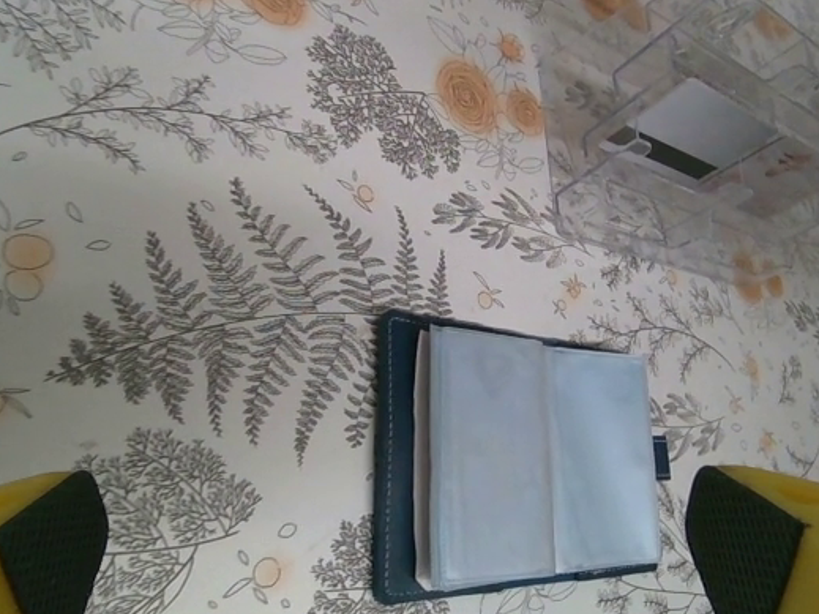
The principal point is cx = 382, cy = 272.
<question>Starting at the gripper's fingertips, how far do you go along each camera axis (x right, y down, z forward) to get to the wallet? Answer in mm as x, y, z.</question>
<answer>(61, 55, 156)</answer>
